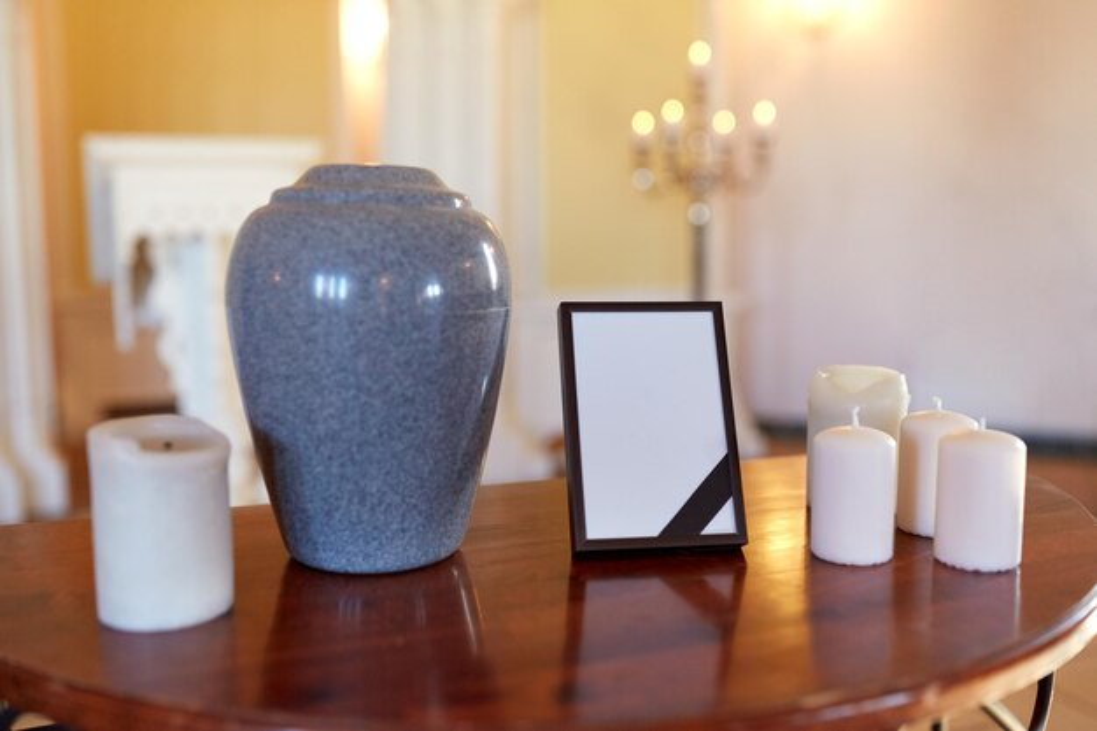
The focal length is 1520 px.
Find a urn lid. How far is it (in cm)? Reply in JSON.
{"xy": [370, 186], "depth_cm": 99.5}
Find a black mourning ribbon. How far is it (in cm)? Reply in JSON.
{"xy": [701, 503], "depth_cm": 106.0}
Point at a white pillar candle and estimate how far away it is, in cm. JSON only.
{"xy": [160, 523], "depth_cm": 90.2}
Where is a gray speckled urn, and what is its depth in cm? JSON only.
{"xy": [370, 361], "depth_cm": 95.6}
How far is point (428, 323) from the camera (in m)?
0.96
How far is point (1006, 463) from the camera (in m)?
0.99
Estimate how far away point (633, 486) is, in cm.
105.4
